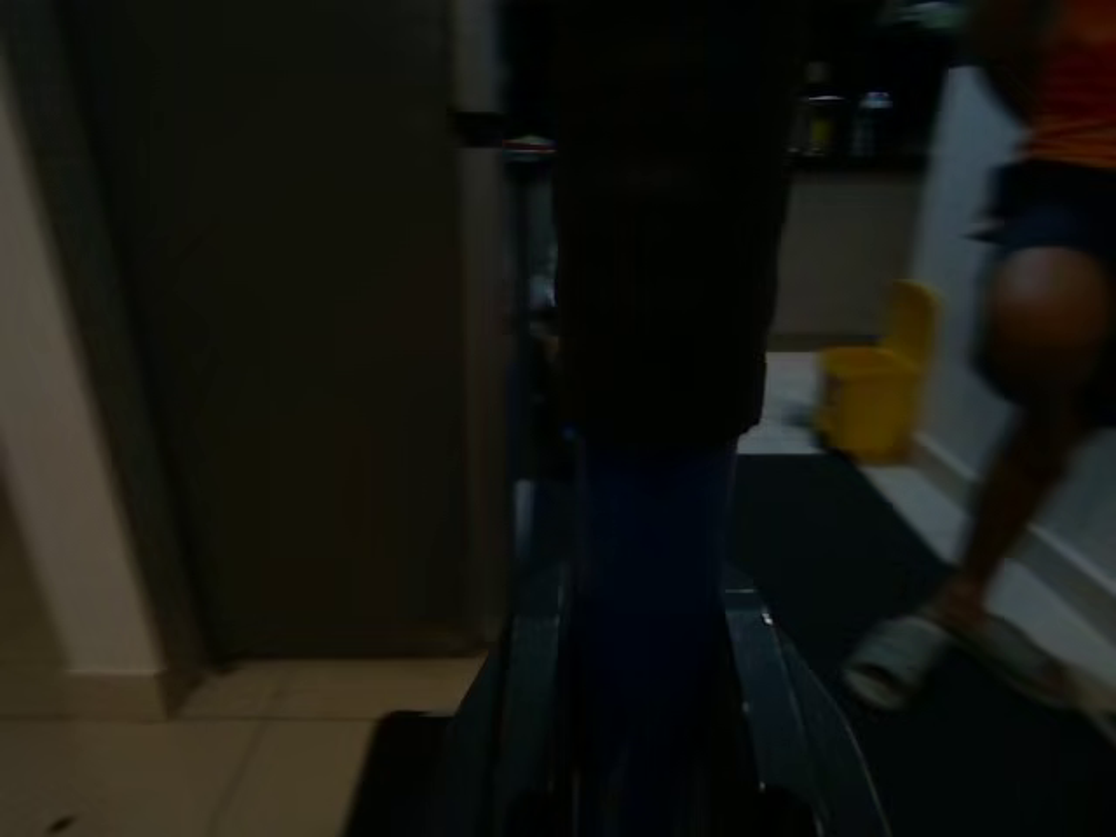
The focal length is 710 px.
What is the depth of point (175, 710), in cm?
107.4
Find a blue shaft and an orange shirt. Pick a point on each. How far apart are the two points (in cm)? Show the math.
Blue shaft: at (653, 510), depth ≈ 7.0 cm
Orange shirt: at (1075, 112), depth ≈ 92.8 cm
Gap across the image ≈ 77.8 cm
Depth gap = 92.8 − 7.0 = 85.8 cm
Total distance = √(gap across the image² + depth gap²) = √(77.8² + 85.8²) = 115.8 cm
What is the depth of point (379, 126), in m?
0.912
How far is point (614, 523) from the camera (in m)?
0.071
